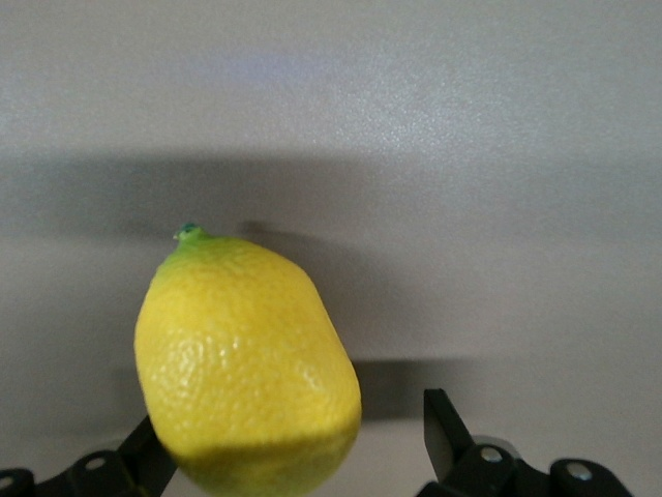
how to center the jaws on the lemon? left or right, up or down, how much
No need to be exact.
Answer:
Roughly 1 cm to the left and 3 cm up.
